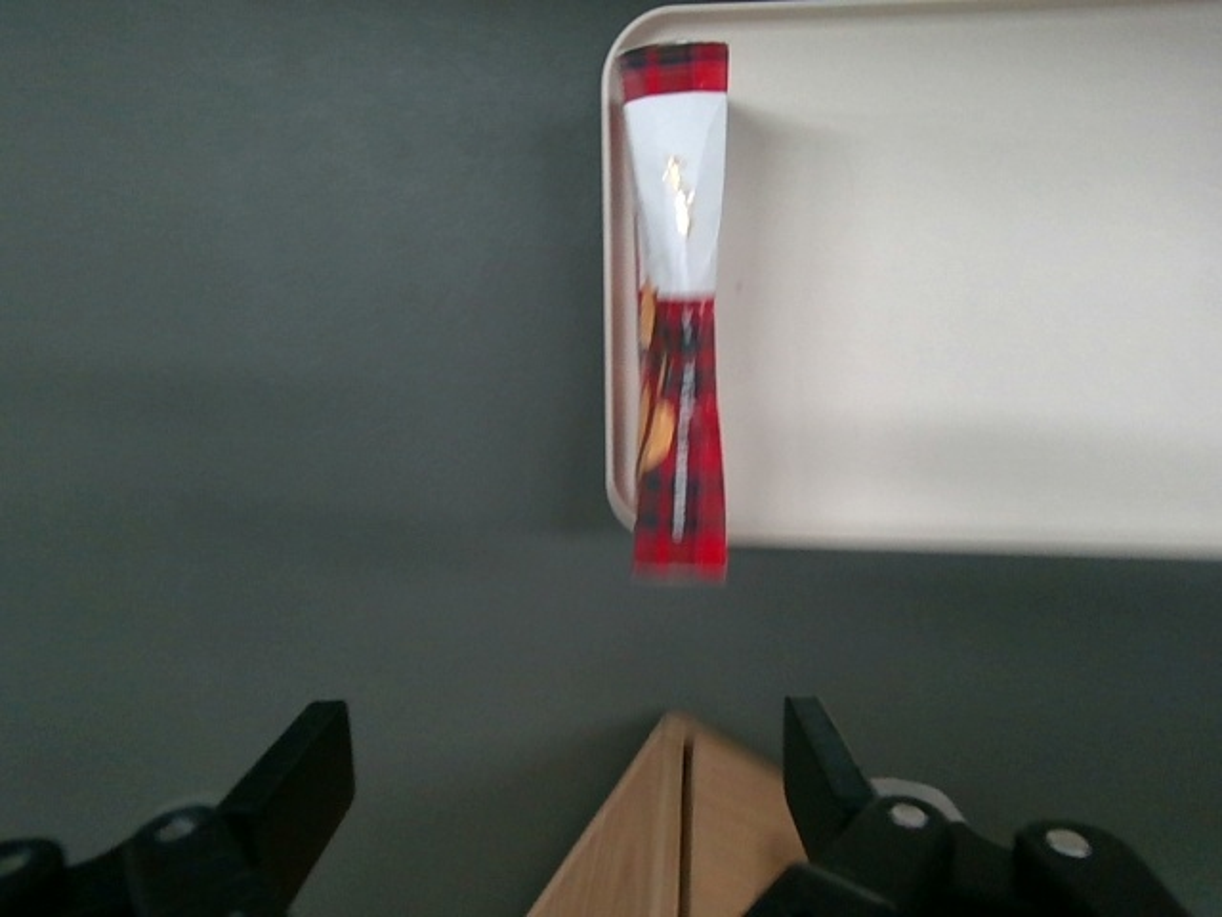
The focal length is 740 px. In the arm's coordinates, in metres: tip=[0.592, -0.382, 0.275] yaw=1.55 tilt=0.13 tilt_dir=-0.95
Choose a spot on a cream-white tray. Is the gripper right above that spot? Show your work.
Cream-white tray: at (955, 289)
Spot straight below the gripper: (641, 449)
Error right in the picture ≈ 0.162 m
Error up in the picture ≈ 0.086 m
Picture right, in the arm's axes = (cos(yaw), sin(yaw)) = (cos(1.55), sin(1.55)) = (0.021, 1.000)
Picture up, in the arm's axes = (-sin(yaw), cos(yaw)) = (-1.000, 0.021)
Move = error right × picture right + error up × picture up = 0.162 × (0.021, 1.000) + 0.086 × (-1.000, 0.021) = (-0.083, 0.164) m
Goal = tip + move = (0.592, -0.382) + (-0.083, 0.164) = (0.509, -0.218) m
Distance to move = √((-0.083)² + 0.164²) = 0.184 m
Lined up (within 0.02 m)? 0.184 ≥ 0.02, so no
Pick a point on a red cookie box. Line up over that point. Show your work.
Red cookie box: at (678, 383)
Spot straight below the gripper: (641, 449)
Error right in the picture ≈ 0.023 m
Error up in the picture ≈ 0.052 m
Picture right, in the arm's axes = (cos(yaw), sin(yaw)) = (cos(1.55), sin(1.55)) = (0.021, 1.000)
Picture up, in the arm's axes = (-sin(yaw), cos(yaw)) = (-1.000, 0.021)
Move = error right × picture right + error up × picture up = 0.023 × (0.021, 1.000) + 0.052 × (-1.000, 0.021) = (-0.052, 0.024) m
Goal = tip + move = (0.592, -0.382) + (-0.052, 0.024) = (0.540, -0.358) m
Distance to move = √((-0.052)² + 0.024²) = 0.057 m
Lined up before the move (within 0.02 m)? 0.057 ≥ 0.02, so no
